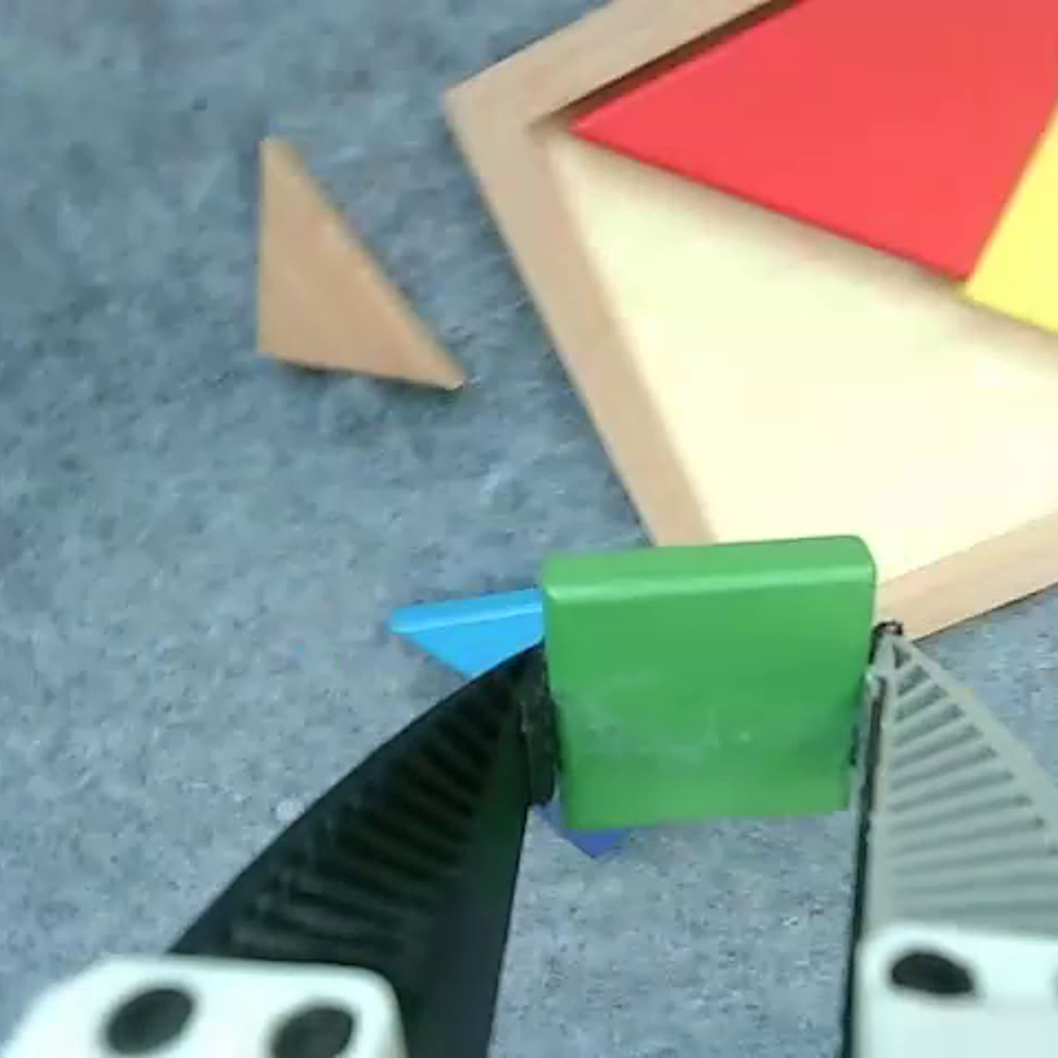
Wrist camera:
### Not the length, the width: how wide is the chunky green square?
3.9 cm

### If I'm looking through this camera, how far away is the wooden tray?
16.4 cm

